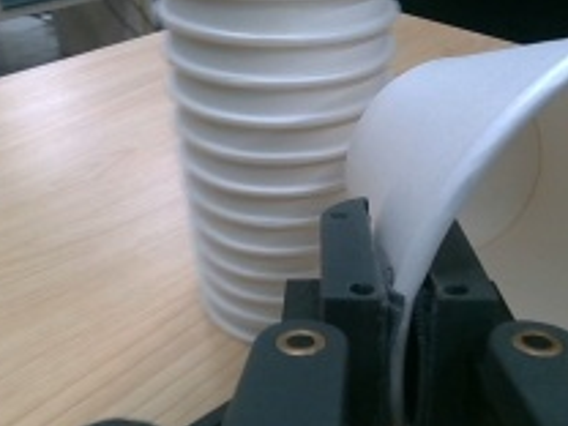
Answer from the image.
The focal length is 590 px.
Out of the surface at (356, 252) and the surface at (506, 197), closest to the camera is the surface at (356, 252).
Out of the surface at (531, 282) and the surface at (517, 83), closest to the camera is the surface at (517, 83).
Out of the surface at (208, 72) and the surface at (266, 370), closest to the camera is the surface at (266, 370).
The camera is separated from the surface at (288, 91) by 198 mm.
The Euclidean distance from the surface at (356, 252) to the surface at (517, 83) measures 34 mm.
